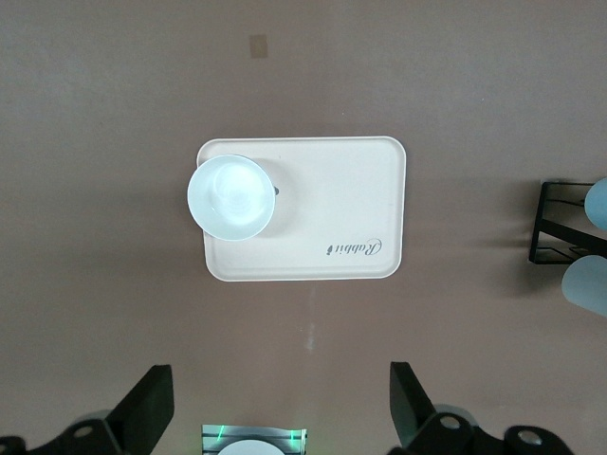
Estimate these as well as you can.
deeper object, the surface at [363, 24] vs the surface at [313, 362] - the surface at [313, 362]
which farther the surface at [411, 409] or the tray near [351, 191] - the tray near [351, 191]
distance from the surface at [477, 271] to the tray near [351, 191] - 24.9 centimetres
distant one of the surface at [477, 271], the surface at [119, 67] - the surface at [477, 271]
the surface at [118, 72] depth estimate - 51.2 centimetres
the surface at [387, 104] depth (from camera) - 52.8 centimetres
